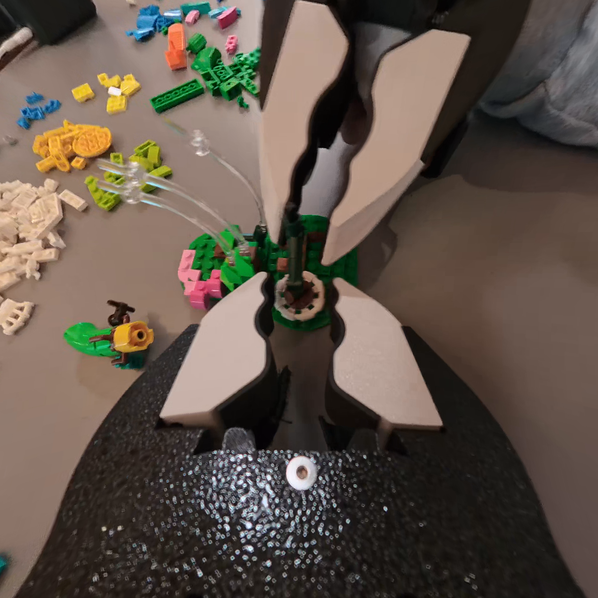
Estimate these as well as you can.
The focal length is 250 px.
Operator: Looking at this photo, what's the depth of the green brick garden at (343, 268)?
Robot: 15.1 centimeters
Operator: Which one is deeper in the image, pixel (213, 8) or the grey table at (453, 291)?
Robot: pixel (213, 8)
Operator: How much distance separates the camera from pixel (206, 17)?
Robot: 27.3 centimeters
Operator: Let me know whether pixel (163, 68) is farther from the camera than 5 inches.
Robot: yes
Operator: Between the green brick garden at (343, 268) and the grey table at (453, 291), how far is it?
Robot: 6.7 centimeters
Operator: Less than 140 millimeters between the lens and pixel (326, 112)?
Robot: yes
